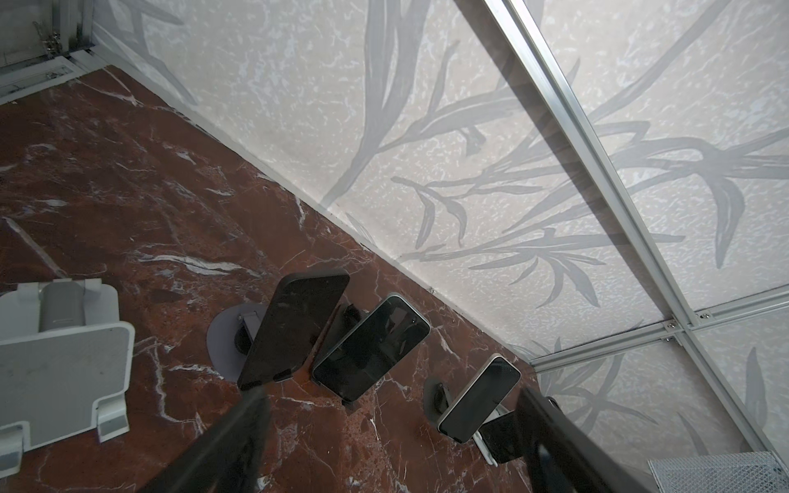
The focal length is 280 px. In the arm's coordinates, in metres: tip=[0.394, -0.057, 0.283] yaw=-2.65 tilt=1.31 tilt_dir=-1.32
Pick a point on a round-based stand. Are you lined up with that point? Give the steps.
Round-based stand: at (224, 346)
Going straight down, the gripper lands at: (178, 479)
Offset right in the image ≈ -0.005 m (measured in the arm's xy plane; from this camera angle, the point appears right of the landing spot)
Offset up in the image ≈ 0.108 m
Image right, in the arm's axes = (cos(yaw), sin(yaw)) = (cos(-2.65), sin(-2.65)) = (-0.882, -0.472)
Image up, in the arm's axes = (-sin(yaw), cos(yaw)) = (0.472, -0.882)
Move = offset right · image right + offset up · image up = -0.005 · (-0.882, -0.472) + 0.108 · (0.472, -0.882) = (0.055, -0.093) m
New position = tip + move = (0.394, -0.057) + (0.055, -0.093) = (0.449, -0.150) m
Length of the move = √(0.055² + (-0.093)²) = 0.108 m
Lined up (within 0.02 m)? 0.108 ≥ 0.02, so no
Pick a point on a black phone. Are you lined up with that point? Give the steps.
Black phone: at (295, 328)
Going straight down, the gripper lands at: (178, 479)
Offset right in the image ≈ 0.028 m
Offset up in the image ≈ 0.101 m
Image right, in the arm's axes = (cos(yaw), sin(yaw)) = (cos(-2.65), sin(-2.65)) = (-0.882, -0.472)
Image up, in the arm's axes = (-sin(yaw), cos(yaw)) = (0.472, -0.882)
Move = offset right · image right + offset up · image up = 0.028 · (-0.882, -0.472) + 0.101 · (0.472, -0.882) = (0.023, -0.102) m
New position = tip + move = (0.394, -0.057) + (0.023, -0.102) = (0.417, -0.159) m
Length of the move = √(0.023² + (-0.102)²) = 0.105 m
Lined up (within 0.02 m)? 0.105 ≥ 0.02, so no
